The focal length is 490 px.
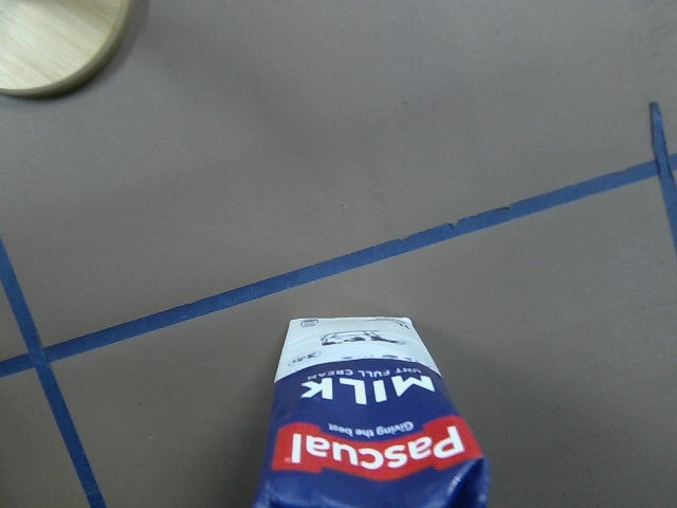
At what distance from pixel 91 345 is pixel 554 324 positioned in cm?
28.5

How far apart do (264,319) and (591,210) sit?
21.0 centimetres

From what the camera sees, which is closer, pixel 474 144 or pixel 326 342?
pixel 326 342

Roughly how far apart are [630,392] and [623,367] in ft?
0.056

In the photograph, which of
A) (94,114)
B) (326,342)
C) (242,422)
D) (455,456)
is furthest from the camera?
(242,422)

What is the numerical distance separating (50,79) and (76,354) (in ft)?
0.525

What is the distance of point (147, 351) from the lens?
30.1 cm

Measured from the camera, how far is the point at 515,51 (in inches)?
11.30

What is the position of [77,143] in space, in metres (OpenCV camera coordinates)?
(-0.152, -0.066, 0.286)

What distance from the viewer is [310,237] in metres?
0.296

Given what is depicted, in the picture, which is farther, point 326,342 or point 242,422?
point 242,422

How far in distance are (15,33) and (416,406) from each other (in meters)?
0.288

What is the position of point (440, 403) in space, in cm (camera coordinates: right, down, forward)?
(3.4, 4.9, 16.5)

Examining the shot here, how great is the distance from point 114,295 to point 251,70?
156 millimetres

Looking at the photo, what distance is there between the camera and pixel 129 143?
287 mm

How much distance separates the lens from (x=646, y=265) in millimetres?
304

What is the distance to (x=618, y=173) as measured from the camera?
0.974 ft

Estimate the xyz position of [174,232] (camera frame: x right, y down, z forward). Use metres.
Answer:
(-0.098, -0.015, 0.293)

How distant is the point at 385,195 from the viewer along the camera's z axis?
0.294 m

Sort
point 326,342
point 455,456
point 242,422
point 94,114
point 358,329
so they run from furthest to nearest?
1. point 242,422
2. point 94,114
3. point 358,329
4. point 326,342
5. point 455,456

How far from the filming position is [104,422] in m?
0.305

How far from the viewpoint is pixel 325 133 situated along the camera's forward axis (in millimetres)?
289

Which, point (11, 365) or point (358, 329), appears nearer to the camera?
point (358, 329)
